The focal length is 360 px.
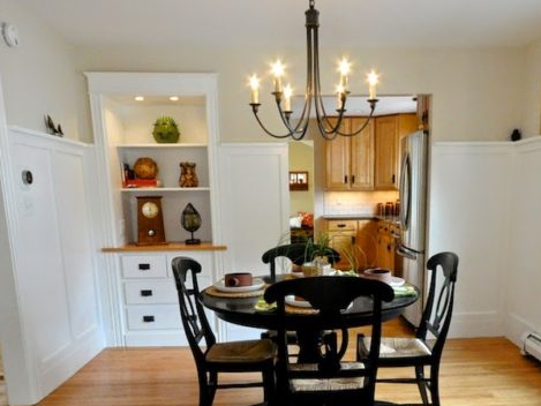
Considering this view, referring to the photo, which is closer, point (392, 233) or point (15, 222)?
point (15, 222)

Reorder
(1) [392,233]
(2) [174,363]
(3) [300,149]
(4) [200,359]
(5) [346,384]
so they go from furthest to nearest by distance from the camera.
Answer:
1. (3) [300,149]
2. (1) [392,233]
3. (2) [174,363]
4. (4) [200,359]
5. (5) [346,384]

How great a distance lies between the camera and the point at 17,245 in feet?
8.23

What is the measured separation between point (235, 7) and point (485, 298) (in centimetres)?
307

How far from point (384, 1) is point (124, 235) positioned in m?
2.85

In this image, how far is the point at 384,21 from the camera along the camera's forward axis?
2459 mm

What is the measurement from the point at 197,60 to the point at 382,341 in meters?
2.64

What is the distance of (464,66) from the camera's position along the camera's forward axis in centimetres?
283

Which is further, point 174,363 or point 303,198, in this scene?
point 303,198

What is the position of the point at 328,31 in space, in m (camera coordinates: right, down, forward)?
(0.47, -1.30, 2.71)

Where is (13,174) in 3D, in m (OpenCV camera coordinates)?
(-1.48, -0.16, 2.49)

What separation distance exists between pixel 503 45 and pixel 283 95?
7.37 feet

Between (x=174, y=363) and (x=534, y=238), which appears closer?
(x=534, y=238)

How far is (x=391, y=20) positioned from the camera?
95.7 inches

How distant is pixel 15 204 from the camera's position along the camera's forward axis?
8.20 ft

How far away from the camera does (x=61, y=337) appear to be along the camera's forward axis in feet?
9.49

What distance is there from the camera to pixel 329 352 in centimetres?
202

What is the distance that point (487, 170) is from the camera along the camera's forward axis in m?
2.81

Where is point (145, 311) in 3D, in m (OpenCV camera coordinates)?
(-1.02, 0.96, 3.35)

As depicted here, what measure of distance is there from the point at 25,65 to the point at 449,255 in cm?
299

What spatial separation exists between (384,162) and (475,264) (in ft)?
8.44

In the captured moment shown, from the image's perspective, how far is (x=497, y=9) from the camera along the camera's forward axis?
7.09 feet

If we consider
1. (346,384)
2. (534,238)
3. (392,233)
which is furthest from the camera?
(392,233)
